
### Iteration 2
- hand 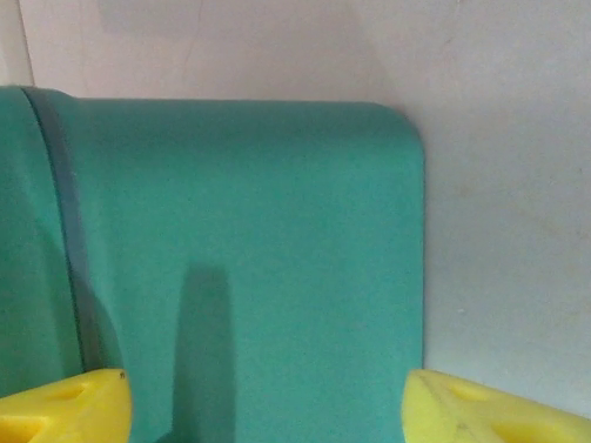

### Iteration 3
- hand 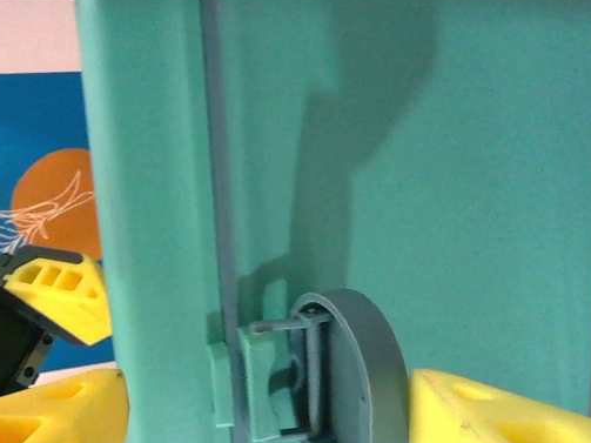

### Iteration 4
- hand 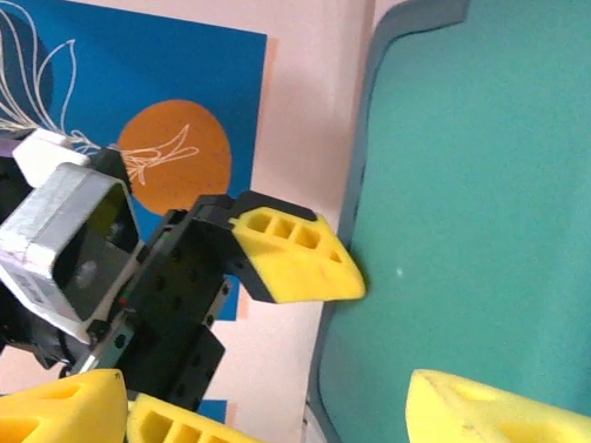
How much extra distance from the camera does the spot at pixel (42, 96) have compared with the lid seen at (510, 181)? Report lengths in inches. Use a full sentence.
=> The spot at pixel (42, 96) is farther from the camera than the lid seen at (510, 181) by 18.0 in.
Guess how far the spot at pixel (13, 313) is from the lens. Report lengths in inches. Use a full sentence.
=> The distance from the camera to the spot at pixel (13, 313) comes out to 9.2 in.
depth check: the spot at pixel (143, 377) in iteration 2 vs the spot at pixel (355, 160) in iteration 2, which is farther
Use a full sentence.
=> Between the spot at pixel (355, 160) in iteration 2 and the spot at pixel (143, 377) in iteration 2, the one that lies farther from the camera is the spot at pixel (355, 160) in iteration 2.
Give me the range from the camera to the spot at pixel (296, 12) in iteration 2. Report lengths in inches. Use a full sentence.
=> In camera coordinates, the spot at pixel (296, 12) in iteration 2 has a depth of 8.1 in.
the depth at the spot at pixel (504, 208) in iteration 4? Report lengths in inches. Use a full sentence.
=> The distance from the camera to the spot at pixel (504, 208) in iteration 4 comes out to 5.1 in.
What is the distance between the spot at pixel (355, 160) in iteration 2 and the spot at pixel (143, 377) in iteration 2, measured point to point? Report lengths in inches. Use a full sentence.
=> A straight line from the spot at pixel (355, 160) in iteration 2 to the spot at pixel (143, 377) in iteration 2 would be 3.4 in long.
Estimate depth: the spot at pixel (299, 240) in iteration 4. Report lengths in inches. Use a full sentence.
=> Seen from the camera, the spot at pixel (299, 240) in iteration 4 lies at a depth of 8.3 in.
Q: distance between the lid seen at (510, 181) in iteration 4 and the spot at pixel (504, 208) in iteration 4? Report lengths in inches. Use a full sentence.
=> distance from the lid seen at (510, 181) in iteration 4 to the spot at pixel (504, 208) in iteration 4 is roughly 0.3 in
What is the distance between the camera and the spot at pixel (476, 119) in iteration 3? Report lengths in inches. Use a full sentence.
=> The distance from the camera to the spot at pixel (476, 119) in iteration 3 is 5.2 in.
